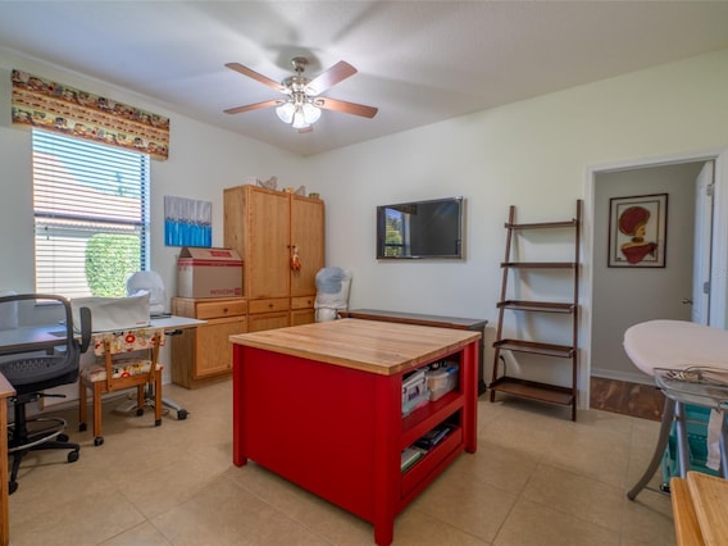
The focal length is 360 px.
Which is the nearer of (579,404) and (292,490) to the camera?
(292,490)

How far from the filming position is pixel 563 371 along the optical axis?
322 centimetres

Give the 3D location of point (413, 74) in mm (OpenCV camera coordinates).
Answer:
(387, -1576, 2888)

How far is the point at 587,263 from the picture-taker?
10.2 ft

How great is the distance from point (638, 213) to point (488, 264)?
5.99 ft

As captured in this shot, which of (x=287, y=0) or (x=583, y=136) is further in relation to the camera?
(x=583, y=136)

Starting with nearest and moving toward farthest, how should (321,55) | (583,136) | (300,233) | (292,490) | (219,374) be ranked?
(292,490) → (321,55) → (583,136) → (219,374) → (300,233)

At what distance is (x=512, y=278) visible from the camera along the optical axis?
11.3 ft

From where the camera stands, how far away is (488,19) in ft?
7.37

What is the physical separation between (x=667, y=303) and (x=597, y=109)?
2.19 m

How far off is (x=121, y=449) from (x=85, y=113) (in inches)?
103

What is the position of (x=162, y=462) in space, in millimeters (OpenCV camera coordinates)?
(-1218, 1138, 2125)

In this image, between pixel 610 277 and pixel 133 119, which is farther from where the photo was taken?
pixel 610 277

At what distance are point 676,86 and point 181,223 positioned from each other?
4356 mm

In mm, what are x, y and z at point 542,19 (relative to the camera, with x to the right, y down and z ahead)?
(1087, -1546, 2246)

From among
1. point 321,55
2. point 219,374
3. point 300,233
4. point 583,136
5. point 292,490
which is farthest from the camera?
point 300,233

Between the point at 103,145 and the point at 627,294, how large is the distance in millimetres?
5393

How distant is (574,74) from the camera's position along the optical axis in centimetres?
292

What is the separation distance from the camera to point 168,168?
3.53m

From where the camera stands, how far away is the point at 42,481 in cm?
190

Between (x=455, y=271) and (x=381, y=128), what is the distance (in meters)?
1.77

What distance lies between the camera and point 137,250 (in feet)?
11.0

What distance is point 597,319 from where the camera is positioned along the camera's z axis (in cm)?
416
